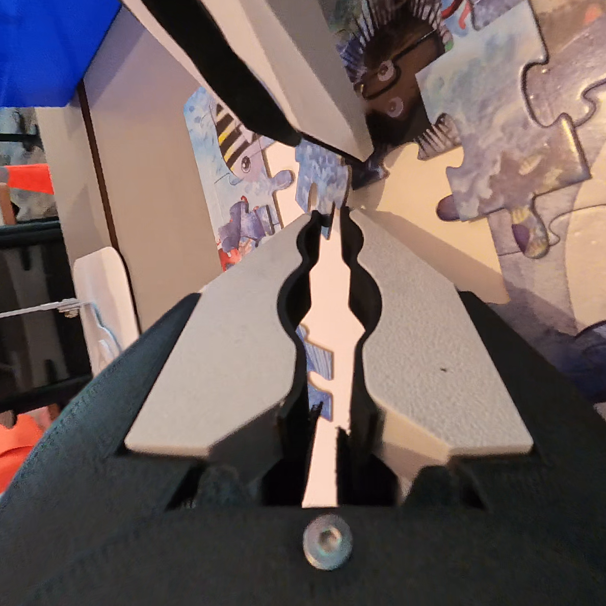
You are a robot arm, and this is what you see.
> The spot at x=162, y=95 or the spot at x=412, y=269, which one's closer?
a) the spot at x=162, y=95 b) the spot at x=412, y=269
b) the spot at x=412, y=269
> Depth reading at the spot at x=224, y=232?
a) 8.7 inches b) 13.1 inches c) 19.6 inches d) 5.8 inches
a) 8.7 inches
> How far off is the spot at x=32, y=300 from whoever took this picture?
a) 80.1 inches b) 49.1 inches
b) 49.1 inches
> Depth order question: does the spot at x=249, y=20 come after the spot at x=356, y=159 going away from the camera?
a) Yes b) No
b) No
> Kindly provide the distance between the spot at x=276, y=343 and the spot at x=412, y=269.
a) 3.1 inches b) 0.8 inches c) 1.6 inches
c) 1.6 inches
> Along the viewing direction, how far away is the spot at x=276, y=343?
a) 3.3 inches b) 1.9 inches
a) 3.3 inches
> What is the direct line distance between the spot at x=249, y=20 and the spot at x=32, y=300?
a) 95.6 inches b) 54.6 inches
b) 54.6 inches
